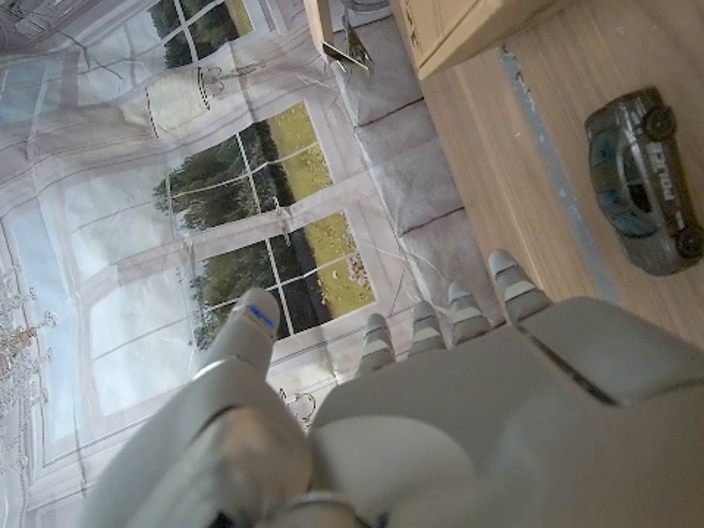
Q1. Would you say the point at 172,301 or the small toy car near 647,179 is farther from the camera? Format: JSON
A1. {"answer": "point at 172,301"}

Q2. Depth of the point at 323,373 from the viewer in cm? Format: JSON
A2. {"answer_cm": 44.3}

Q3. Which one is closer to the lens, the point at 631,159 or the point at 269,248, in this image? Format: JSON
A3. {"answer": "point at 631,159"}

